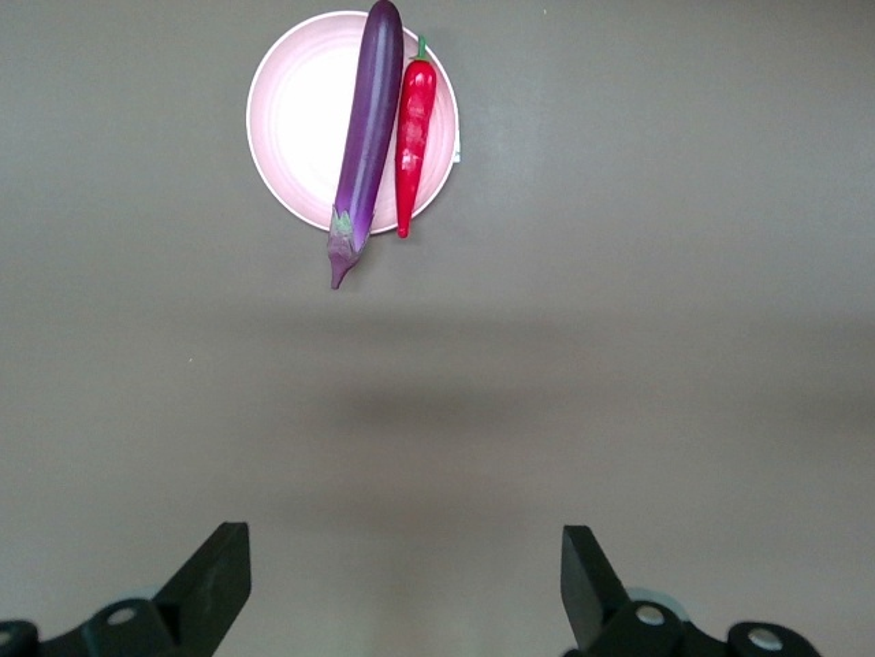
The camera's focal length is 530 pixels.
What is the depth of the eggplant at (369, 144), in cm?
45.4
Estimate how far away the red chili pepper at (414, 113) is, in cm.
48.2
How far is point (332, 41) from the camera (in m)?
0.493
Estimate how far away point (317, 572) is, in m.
0.616
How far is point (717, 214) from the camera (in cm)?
53.7
